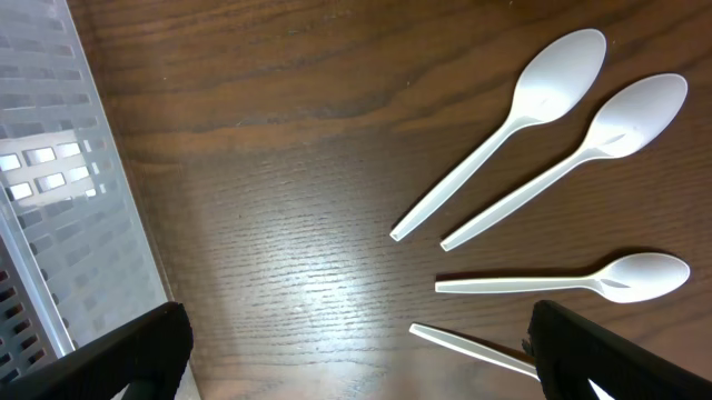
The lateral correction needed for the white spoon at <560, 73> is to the right.
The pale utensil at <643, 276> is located twenty-four centimetres from the end effector's fingertips.
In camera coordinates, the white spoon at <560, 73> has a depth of twenty centimetres.
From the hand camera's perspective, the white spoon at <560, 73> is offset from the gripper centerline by five centimetres up.
